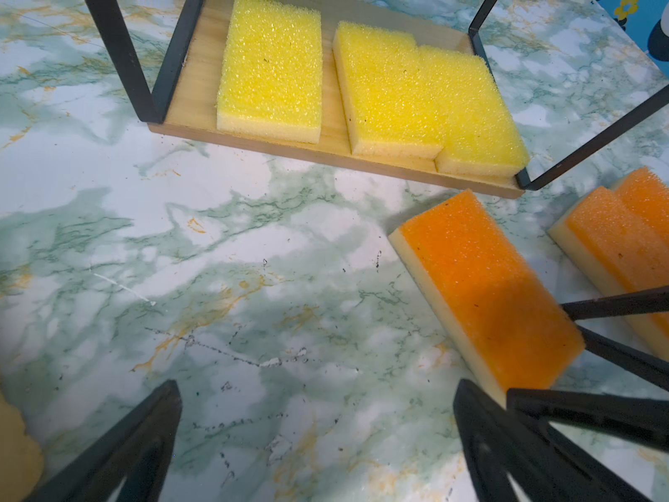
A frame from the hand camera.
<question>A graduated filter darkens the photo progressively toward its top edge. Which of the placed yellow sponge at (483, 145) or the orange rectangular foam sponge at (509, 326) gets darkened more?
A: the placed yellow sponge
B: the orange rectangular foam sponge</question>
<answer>A: the placed yellow sponge</answer>
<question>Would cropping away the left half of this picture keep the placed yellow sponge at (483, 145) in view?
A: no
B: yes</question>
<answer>B: yes</answer>
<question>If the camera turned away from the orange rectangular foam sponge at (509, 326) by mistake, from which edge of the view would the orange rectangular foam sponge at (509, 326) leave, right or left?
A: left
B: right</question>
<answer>B: right</answer>
